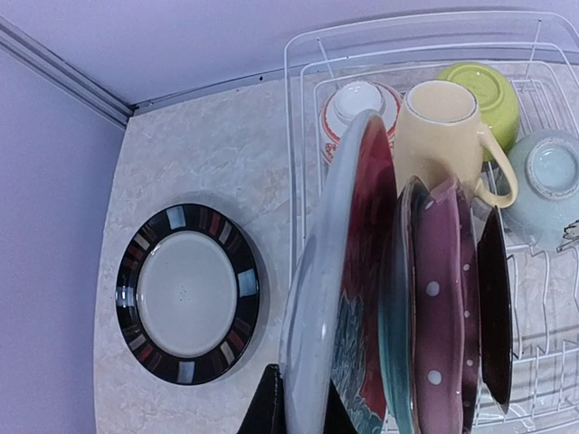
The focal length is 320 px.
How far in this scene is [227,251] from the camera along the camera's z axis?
36.0cm

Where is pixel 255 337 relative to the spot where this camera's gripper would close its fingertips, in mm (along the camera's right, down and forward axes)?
(-41, 84, 248)

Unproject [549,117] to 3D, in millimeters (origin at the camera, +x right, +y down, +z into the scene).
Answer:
(315, -122, 285)

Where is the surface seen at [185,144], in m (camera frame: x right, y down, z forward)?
(-0.157, -0.109, 0.450)

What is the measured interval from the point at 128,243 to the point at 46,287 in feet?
0.575

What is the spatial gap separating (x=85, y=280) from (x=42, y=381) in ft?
0.628

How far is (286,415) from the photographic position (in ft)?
0.216

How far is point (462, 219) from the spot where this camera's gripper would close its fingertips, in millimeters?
112

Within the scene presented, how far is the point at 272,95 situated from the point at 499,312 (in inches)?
14.87

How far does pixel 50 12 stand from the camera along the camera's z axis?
0.287 m

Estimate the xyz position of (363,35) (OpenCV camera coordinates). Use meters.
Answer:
(0.095, -0.236, 0.363)

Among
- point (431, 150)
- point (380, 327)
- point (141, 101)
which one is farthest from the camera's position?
point (141, 101)

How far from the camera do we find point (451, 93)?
20.8 centimetres

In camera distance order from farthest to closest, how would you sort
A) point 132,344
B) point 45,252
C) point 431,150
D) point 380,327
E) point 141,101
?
point 141,101, point 45,252, point 132,344, point 431,150, point 380,327

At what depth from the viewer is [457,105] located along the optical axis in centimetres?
20.2

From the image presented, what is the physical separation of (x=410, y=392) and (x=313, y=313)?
87 millimetres

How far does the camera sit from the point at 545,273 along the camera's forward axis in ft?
0.821

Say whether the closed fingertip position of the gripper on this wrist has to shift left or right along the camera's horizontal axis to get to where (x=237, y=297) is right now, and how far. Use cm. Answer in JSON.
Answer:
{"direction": "left", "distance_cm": 6.0}

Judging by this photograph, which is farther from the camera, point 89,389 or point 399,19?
point 89,389

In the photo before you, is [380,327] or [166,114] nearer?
[380,327]

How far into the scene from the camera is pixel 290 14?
340 mm

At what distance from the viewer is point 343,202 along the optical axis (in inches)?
3.18

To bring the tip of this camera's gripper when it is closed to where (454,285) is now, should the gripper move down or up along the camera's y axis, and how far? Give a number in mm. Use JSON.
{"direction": "up", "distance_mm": 21}

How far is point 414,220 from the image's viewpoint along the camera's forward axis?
0.152 meters

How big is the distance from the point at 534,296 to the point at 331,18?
39.1 centimetres

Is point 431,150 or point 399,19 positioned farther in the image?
point 399,19

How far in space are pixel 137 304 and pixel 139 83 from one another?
0.367 metres
